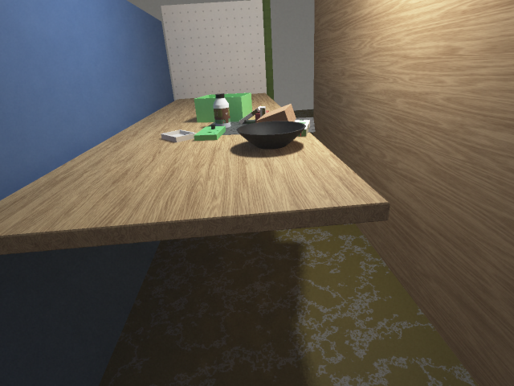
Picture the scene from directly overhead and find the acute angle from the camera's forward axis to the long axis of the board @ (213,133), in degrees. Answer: ~7 deg
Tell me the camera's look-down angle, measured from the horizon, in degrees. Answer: ~23 deg
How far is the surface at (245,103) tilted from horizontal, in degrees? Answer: ~90 deg
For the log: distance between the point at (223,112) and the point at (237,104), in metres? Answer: ~0.115 m
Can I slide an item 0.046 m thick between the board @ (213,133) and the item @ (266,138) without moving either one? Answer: yes
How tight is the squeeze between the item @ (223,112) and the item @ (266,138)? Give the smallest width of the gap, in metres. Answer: ~0.230 m
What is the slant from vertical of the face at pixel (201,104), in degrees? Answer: ~0 deg
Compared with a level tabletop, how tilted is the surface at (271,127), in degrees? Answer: ~46 deg
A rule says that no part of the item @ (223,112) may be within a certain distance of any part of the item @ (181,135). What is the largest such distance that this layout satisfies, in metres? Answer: ~0.128 m
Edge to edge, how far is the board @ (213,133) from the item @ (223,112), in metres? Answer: ~0.052 m
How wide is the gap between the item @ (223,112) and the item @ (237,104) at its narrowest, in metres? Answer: ~0.065 m
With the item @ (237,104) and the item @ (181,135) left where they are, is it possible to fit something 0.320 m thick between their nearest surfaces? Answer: no
